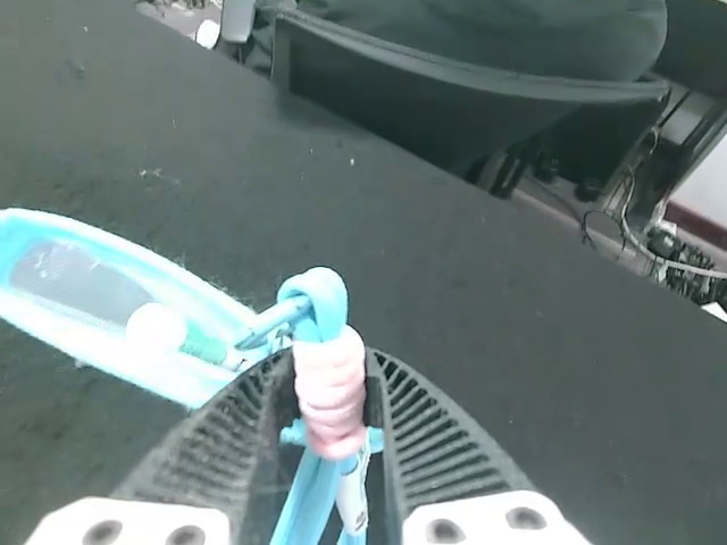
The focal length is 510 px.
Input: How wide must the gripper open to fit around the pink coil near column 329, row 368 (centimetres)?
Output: 1.6 cm.
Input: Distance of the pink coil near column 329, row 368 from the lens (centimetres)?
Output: 11.9 cm.
